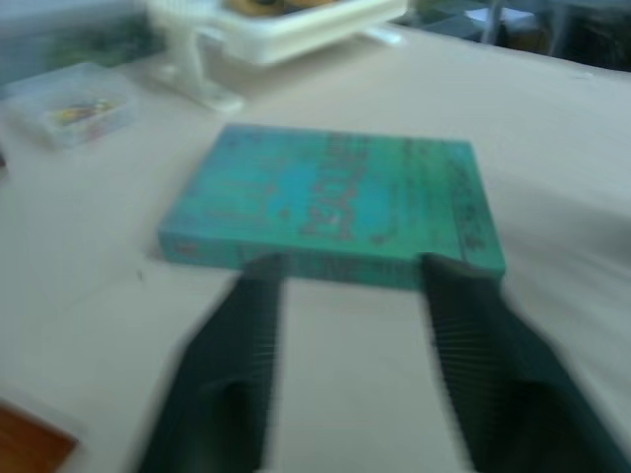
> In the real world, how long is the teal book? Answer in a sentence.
The longest measurement of the teal book is around 246 mm.
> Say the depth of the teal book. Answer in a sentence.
From where the picture was taken, the teal book is about 307 mm away.
